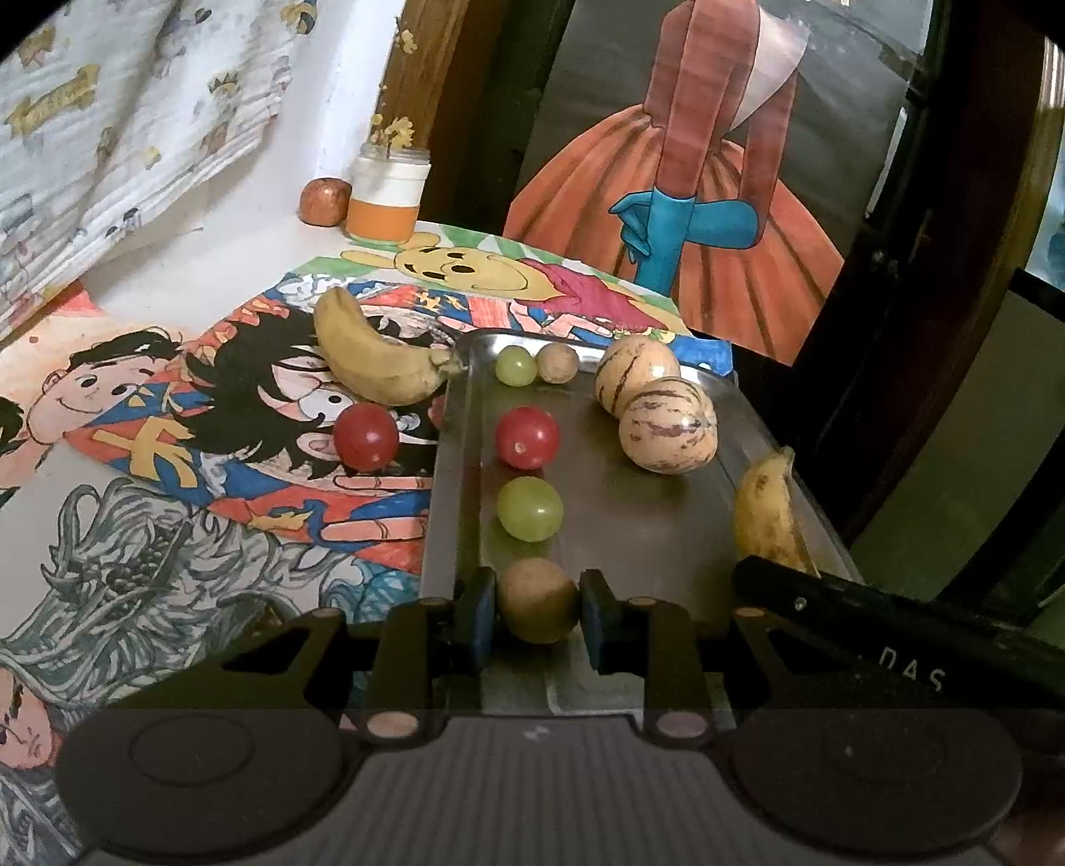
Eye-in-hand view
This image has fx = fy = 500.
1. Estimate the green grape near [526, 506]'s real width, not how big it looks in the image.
about 0.026 m
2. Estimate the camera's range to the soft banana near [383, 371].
about 0.221 m
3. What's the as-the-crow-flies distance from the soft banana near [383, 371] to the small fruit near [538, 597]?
about 0.135 m
